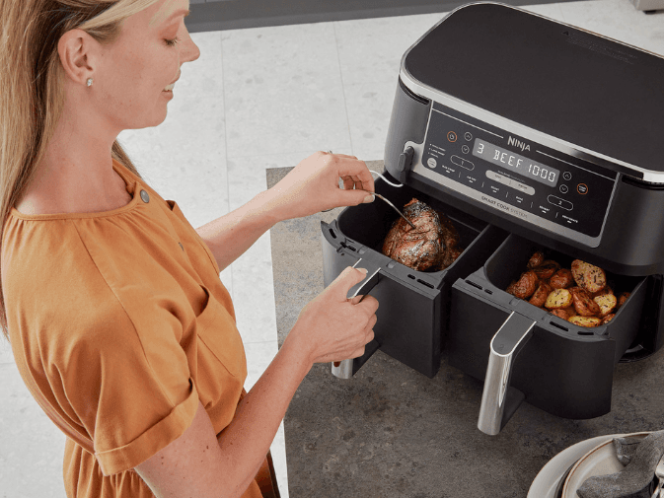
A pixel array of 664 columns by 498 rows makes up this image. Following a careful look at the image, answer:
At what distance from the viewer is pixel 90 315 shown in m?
0.73

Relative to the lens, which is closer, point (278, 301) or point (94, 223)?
point (94, 223)

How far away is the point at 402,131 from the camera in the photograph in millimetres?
1124

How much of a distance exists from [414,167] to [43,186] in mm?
539

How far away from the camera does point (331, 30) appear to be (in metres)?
3.56

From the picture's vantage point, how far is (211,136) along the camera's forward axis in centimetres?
311

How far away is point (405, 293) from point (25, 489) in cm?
160

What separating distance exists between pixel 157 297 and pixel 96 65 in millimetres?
238

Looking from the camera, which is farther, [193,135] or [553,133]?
[193,135]

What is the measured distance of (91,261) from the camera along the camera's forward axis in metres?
0.76

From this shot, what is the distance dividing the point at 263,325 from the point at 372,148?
0.91 meters

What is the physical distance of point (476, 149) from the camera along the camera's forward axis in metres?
1.05

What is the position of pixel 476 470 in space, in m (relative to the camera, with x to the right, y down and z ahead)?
(0.19, 0.29, 1.00)

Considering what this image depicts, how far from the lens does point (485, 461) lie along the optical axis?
39.9 inches

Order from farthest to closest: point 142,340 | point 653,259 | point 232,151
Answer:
1. point 232,151
2. point 653,259
3. point 142,340

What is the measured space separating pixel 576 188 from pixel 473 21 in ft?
1.19

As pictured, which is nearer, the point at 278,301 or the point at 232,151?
the point at 278,301

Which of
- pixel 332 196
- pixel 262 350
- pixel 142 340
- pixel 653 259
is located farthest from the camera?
pixel 262 350

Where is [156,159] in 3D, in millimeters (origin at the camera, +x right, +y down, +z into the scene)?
(-700, -358, 3032)

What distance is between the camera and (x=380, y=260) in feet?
3.43

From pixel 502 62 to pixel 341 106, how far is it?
6.95 ft

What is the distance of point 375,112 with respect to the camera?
123 inches

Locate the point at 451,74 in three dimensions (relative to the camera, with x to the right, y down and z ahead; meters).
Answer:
(0.17, -0.25, 1.08)
